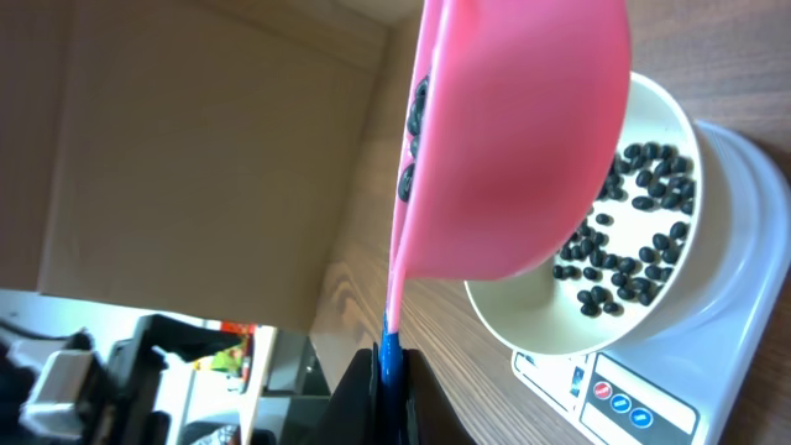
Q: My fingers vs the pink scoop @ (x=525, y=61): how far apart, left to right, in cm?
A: My estimate is 2.4cm right.
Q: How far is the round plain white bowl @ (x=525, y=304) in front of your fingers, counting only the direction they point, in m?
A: It's 0.164m.
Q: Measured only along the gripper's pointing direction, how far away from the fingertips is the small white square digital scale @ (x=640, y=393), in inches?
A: 4.2in from the fingertips.
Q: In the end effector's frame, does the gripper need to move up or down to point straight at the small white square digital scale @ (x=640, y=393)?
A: You'd move down.
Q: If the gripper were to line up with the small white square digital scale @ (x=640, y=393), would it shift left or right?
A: Pretty sure it's right.
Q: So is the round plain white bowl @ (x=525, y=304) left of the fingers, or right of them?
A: Right, I think.
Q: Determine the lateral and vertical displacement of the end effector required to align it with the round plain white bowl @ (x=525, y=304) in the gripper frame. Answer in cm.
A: It's 9.5cm right and 10.1cm down in the gripper's frame.
